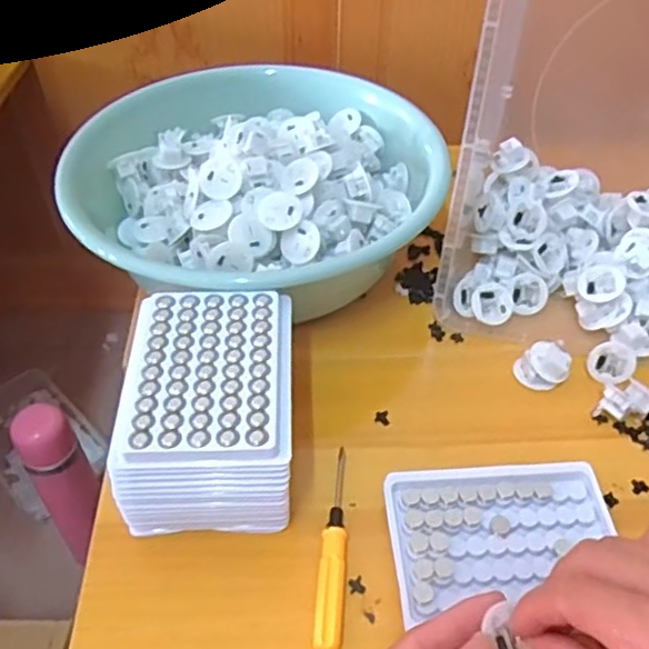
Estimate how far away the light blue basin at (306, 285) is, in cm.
56.9
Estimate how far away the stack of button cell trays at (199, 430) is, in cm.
42.6
